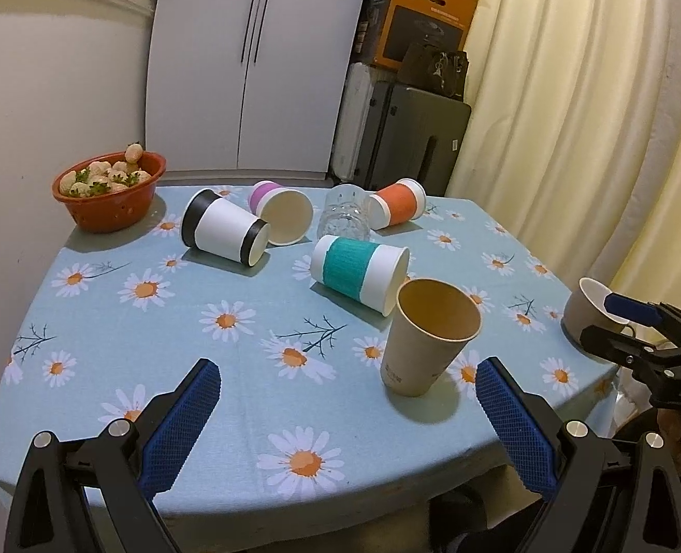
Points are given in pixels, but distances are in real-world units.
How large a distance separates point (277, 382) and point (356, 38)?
1699 mm

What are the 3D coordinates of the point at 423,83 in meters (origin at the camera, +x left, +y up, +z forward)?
(-0.338, 0.794, 1.113)

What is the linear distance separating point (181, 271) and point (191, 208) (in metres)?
0.073

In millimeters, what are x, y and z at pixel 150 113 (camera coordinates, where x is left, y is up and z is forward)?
(943, 797, 1227)

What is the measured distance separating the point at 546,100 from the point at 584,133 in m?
0.216

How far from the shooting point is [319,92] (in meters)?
1.445

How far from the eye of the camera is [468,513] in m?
0.457

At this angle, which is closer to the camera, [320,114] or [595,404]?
[595,404]

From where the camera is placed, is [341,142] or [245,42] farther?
[341,142]

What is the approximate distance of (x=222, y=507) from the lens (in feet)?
0.528

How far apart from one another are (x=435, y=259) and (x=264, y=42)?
1.408 m

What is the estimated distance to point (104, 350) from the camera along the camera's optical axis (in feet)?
0.755

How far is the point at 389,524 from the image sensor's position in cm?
48.2

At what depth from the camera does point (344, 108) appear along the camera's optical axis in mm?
1524

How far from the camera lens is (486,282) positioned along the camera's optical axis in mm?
438

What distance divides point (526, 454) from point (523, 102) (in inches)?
51.78

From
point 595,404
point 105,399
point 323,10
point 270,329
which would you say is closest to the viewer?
point 105,399

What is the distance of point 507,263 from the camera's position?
49.9 centimetres

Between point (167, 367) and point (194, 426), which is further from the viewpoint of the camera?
point (167, 367)

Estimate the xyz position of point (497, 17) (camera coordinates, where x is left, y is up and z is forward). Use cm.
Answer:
(-67.6, 112.9, 92.1)

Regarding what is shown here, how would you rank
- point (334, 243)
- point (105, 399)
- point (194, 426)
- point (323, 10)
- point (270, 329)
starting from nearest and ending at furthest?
point (194, 426) → point (105, 399) → point (270, 329) → point (334, 243) → point (323, 10)

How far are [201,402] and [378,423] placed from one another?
7.15 inches

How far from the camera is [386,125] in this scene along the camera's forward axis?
1.231 meters
